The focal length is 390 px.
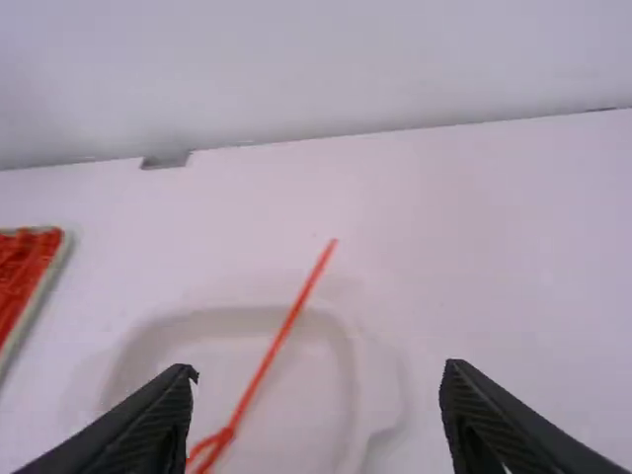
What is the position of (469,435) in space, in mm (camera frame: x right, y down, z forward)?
(32, 41, 80)

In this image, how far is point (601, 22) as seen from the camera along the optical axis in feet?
1.384

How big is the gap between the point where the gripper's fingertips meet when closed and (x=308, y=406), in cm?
21.4

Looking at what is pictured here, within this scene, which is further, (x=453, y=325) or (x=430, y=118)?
(x=430, y=118)

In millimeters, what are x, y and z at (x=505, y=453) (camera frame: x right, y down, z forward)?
(32, 36, 65)

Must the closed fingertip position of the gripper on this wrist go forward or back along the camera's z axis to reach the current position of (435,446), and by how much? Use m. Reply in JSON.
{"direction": "forward", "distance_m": 0.170}

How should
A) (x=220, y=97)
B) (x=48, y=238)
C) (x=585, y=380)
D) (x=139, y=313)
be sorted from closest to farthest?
(x=585, y=380)
(x=139, y=313)
(x=48, y=238)
(x=220, y=97)

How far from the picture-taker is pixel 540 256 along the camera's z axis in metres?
0.357

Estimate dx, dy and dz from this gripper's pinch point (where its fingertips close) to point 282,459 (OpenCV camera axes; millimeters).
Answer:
(-25, 117, 173)

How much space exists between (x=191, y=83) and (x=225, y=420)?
0.386 m

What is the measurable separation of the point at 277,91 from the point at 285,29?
0.245 ft

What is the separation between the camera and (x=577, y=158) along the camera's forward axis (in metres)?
0.436

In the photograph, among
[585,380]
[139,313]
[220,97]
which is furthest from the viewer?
[220,97]

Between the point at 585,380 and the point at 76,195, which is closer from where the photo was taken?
the point at 585,380

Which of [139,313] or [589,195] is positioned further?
[589,195]

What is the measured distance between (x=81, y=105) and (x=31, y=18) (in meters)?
0.101

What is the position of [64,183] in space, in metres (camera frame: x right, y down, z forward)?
(-0.337, -0.078, 0.512)

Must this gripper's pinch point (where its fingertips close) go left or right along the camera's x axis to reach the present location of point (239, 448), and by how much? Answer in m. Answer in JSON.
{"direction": "left", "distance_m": 0.057}

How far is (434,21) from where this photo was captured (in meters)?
0.421

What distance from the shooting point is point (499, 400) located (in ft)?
0.230

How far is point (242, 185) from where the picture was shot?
470 millimetres

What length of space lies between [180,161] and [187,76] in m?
0.108

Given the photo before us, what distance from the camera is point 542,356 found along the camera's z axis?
0.297 m

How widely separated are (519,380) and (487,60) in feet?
1.185

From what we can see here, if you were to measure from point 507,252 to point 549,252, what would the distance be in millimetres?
38

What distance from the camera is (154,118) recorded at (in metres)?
0.510

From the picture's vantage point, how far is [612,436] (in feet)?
0.846
